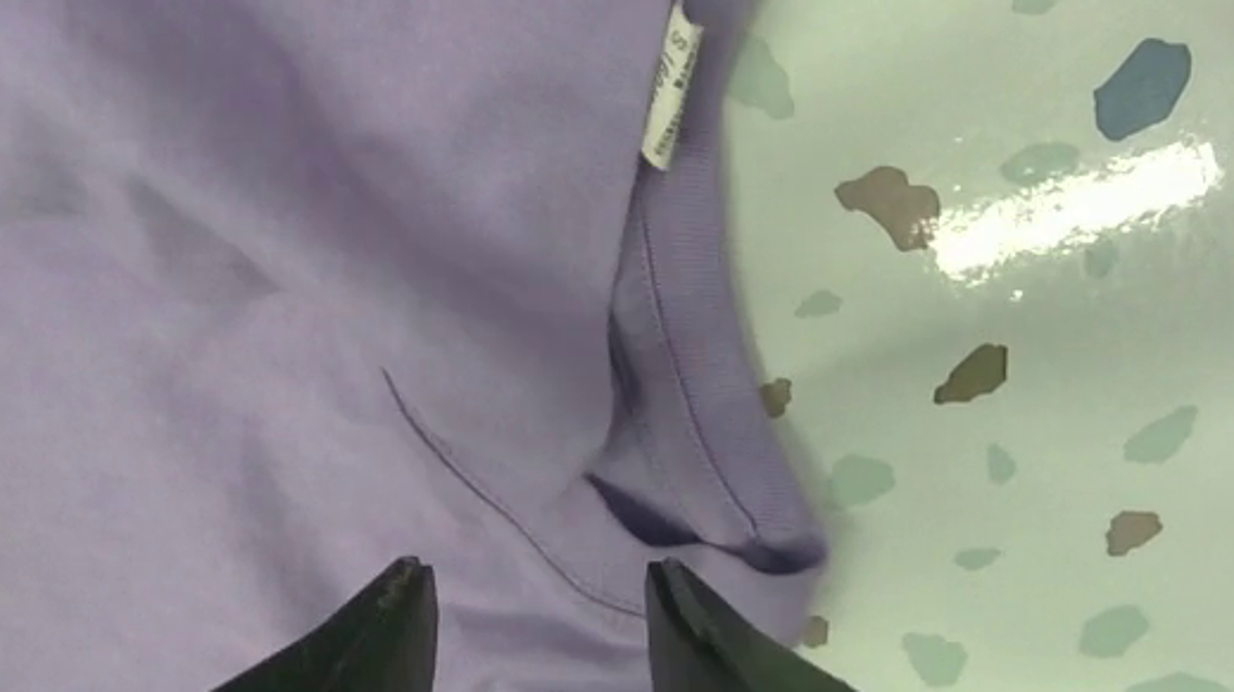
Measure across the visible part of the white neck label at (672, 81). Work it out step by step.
Real size ≈ 2.5 cm
Edges: (653, 166), (687, 18)
Apparent size = √((687 - 653)² + (166 - 18)²) = 152 px
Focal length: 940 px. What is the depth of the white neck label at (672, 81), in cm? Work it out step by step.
Distance from the camera = focal length × real size / apparent size = 940 × 2.5 / 152 = 15.5 cm
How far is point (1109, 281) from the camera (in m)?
0.162
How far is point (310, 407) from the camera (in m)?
0.214
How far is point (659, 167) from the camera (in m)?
0.168
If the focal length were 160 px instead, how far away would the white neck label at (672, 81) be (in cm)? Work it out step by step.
Distance from the camera = focal length × real size / apparent size = 160 × 2.5 / 152 = 2.6 cm
